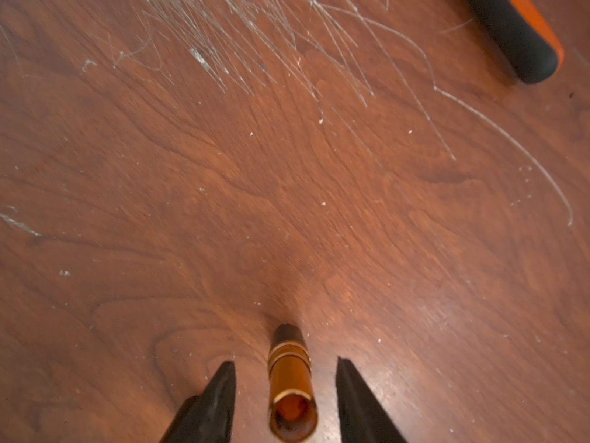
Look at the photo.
The estimated depth of the screwdriver from the camera is 0.14 m.
To center on the screwdriver, the arm must translate right.
According to the wrist camera, the screwdriver sits relative to the claw's center line at 0.12 m up.
